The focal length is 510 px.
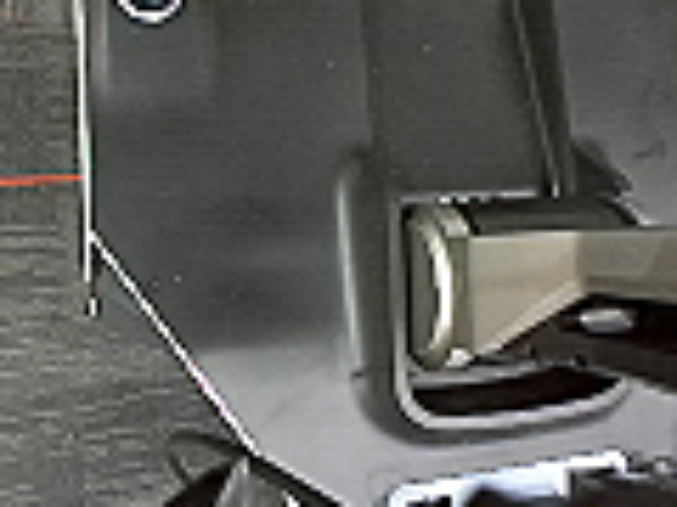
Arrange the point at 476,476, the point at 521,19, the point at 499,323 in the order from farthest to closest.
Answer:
the point at 521,19, the point at 476,476, the point at 499,323

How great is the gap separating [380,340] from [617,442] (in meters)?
0.25

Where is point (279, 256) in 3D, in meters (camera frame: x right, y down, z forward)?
(-0.048, 0.003, 0.406)

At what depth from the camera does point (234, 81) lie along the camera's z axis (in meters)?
0.41

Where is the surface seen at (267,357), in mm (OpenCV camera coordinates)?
(-56, 83, 395)

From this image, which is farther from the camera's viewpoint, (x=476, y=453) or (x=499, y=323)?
(x=476, y=453)

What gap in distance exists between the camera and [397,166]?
473 millimetres

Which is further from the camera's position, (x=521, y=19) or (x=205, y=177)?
(x=521, y=19)

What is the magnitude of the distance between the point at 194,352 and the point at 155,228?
100 mm

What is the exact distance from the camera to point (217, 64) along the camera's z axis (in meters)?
0.41

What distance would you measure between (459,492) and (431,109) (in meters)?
0.35

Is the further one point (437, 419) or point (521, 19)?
point (521, 19)

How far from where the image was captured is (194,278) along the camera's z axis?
38.7 centimetres

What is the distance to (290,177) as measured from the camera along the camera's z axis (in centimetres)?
41.5

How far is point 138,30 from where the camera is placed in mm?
393

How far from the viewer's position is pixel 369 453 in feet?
1.34

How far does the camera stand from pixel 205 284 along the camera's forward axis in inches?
15.29

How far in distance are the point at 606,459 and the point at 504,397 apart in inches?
4.76

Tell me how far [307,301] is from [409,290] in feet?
0.27

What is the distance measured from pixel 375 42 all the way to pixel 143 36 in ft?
0.71

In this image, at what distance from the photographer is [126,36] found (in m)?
0.39

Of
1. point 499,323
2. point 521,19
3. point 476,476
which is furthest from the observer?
point 521,19

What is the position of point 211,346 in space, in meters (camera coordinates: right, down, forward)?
(-0.099, 0.072, 0.385)
